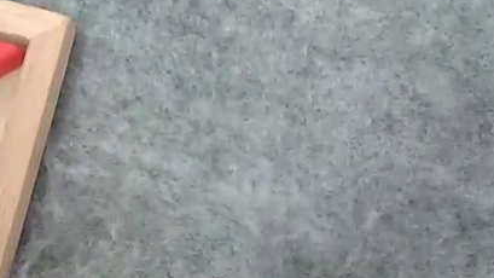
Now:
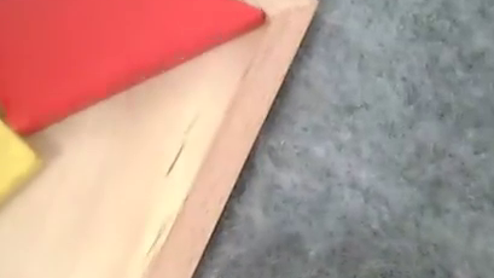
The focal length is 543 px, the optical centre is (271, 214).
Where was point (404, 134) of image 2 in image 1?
[177, 116]
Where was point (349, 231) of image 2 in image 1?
[147, 207]
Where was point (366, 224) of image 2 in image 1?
[160, 198]
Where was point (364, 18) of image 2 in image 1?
[122, 28]
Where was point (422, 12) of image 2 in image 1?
[173, 13]
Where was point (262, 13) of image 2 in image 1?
[25, 40]
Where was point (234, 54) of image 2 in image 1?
[11, 78]
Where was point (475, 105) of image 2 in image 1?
[236, 80]
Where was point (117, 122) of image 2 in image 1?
out of view
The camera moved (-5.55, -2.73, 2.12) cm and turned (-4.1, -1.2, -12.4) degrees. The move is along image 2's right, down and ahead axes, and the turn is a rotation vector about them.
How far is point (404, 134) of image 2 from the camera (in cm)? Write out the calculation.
Match in image 1: (177, 116)
Lens distortion: small
Corrected for the turn = (177, 116) rotated by (4.1, 1.2, 12.4) degrees = (215, 59)
Parallax in x = 215 - 404 = -189 px
Pixels from centre = 215 - 271 = -56 px
Depth = (focal length · move right - pixels from centre · move ahead) / parallax = (543 · (-5.55) - (-56) · 2.12) / (-189) = (-3013.65 - (-118.72)) / (-189) = -2894.93 / (-189) = 15.3 cm
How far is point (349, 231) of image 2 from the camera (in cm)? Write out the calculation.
Match in image 1: (147, 207)
Lens distortion: small
Corrected for the turn = (147, 207) rotated by (4.1, 1.2, 12.4) degrees = (167, 143)
Parallax in x = 167 - 349 = -182 px
Pixels from centre = 167 - 271 = -104 px
Depth = (focal length · move right - pixels from centre · move ahead) / parallax = (543 · (-5.55) - (-104) · 2.12) / (-182) = (-3013.65 - (-220.48)) / (-182) = -2793.17 / (-182) = 15.3 cm
